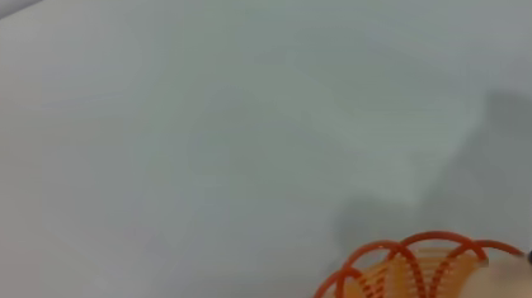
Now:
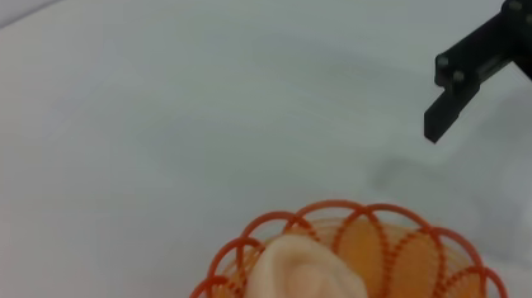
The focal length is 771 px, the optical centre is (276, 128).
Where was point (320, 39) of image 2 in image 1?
[414, 21]
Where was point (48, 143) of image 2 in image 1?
[131, 119]
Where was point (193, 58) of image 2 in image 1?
[281, 32]
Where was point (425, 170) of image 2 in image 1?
[522, 187]
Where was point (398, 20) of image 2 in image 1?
[496, 5]
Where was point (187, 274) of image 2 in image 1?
[270, 285]
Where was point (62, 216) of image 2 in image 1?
[144, 205]
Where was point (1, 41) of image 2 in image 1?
out of view
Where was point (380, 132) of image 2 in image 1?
[475, 137]
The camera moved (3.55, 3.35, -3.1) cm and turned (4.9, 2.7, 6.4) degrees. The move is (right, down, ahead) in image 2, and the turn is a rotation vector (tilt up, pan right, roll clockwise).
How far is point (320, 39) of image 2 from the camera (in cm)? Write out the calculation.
Match in image 1: (414, 21)
Lens distortion: small
Corrected for the turn = (414, 21) rotated by (-4.9, -2.7, -6.4) degrees = (367, 76)
Shift in x = 367 − 320 = 47 px
Pixels from centre = 367 − 276 = 91 px
Depth = (focal length × move right − pixels from centre × move ahead) ÷ shift = (771 × 3.55 − 91 × (-3.1)) ÷ 47 = (2737.05 − (-282.1)) ÷ 47 = 3019.15 ÷ 47 = 64.2 cm
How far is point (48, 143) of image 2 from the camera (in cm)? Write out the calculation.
Match in image 1: (131, 119)
Lens distortion: small
Corrected for the turn = (131, 119) rotated by (-4.9, -2.7, -6.4) degrees = (96, 204)
Shift in y = 204 − 143 = 61 px
Pixels from centre = 204 − 128 = 76 px
Depth = (focal length × move down − pixels from centre × move ahead) ÷ shift = (771 × 3.35 − 76 × (-3.1)) ÷ 61 = (2582.85 − (-235.6)) ÷ 61 = 2818.45 ÷ 61 = 46.2 cm
